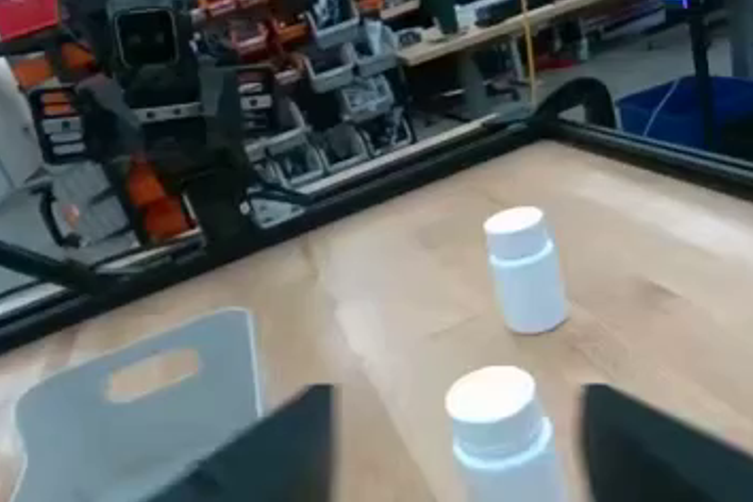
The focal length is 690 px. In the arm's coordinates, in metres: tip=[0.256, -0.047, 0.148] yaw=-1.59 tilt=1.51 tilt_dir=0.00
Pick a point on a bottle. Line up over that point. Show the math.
Bottle: at (509, 462)
Where the gripper would land: below the image
Gap right in the image: about 0.002 m
Gap up in the image: about 0.116 m
Image right, in the arm's axes = (cos(yaw), sin(yaw)) = (cos(-1.59), sin(-1.59)) = (-0.019, -1.000)
Image up, in the arm's axes = (-sin(yaw), cos(yaw)) = (1.000, -0.019)
Move = gap right * image right + gap up * image up = 0.002 * (-0.019, -1.000) + 0.116 * (1.000, -0.019) = (0.116, -0.004) m
Goal = tip + move = (0.256, -0.047) + (0.116, -0.004) = (0.372, -0.051) m
Distance to move = sqrt(0.116^2 + (-0.004)^2) = 0.116 m
Lined up before the move (within 0.02 m)? 0.116 >= 0.02, so no
